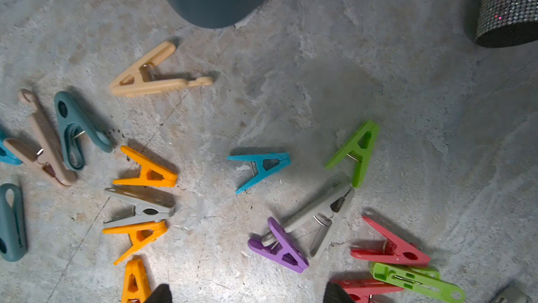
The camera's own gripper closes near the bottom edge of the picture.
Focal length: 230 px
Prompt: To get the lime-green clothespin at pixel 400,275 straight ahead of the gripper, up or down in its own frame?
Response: Go down.

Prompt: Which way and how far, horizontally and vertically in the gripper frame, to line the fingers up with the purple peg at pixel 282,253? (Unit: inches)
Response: Move 1.2 in to the right and 1.8 in down.

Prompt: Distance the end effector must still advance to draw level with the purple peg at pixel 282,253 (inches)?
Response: 2.6 in more.

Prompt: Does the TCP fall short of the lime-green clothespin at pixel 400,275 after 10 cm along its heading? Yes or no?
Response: no

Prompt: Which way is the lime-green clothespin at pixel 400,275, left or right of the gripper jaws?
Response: right

